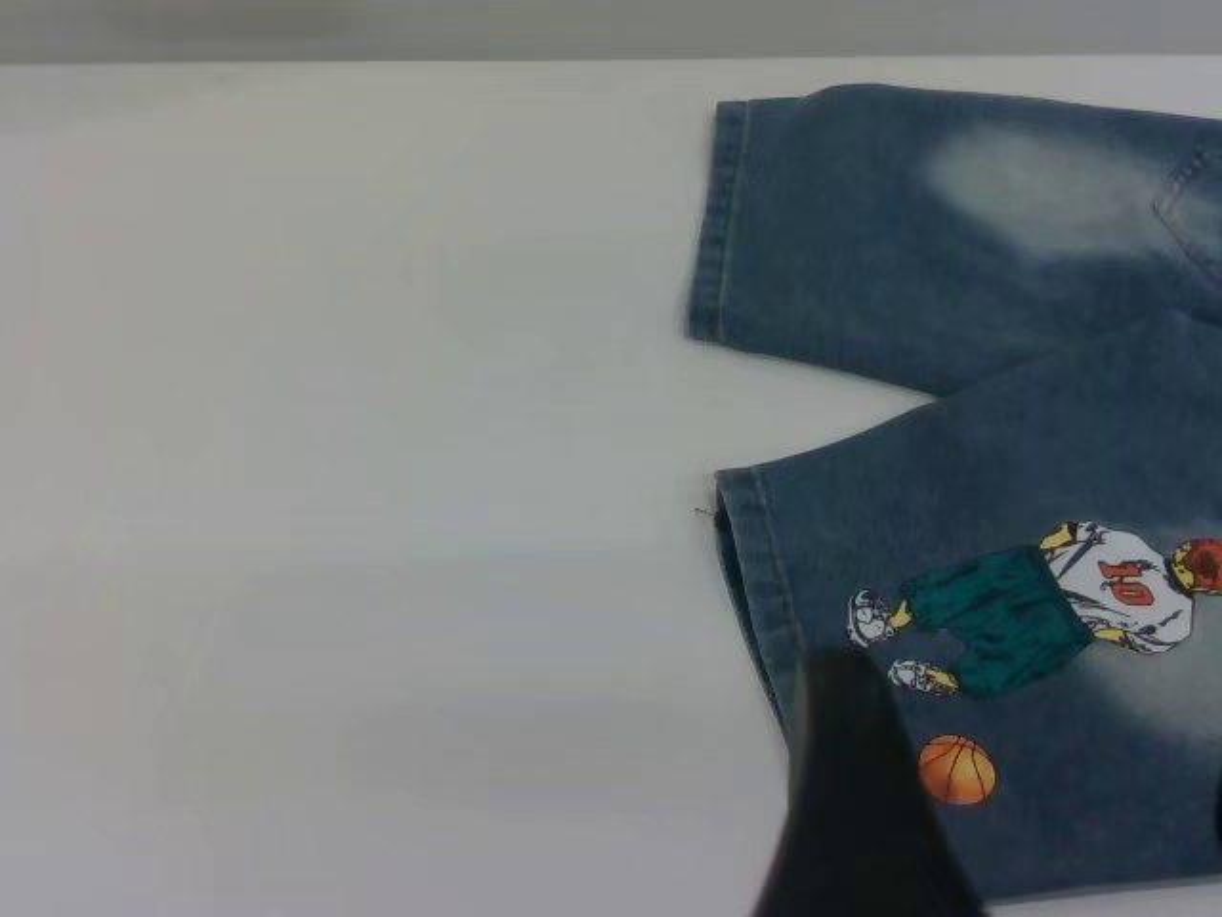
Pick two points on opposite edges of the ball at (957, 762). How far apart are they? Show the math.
Actual span ≈ 2.6 cm
Endpoints: (957, 736), (957, 805)
Span in the image = 805 - 736 = 69 px
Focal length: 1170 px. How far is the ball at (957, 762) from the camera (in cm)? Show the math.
Distance from the camera = focal length × actual span / span in the image = 1170 × 2.6 / 69 = 44.1 cm
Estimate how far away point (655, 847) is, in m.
0.434
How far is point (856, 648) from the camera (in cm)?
47.2
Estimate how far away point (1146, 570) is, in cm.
48.7
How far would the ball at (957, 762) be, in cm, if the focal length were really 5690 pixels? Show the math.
Distance from the camera = focal length × actual span / span in the image = 5690 × 2.6 / 69 = 214.4 cm
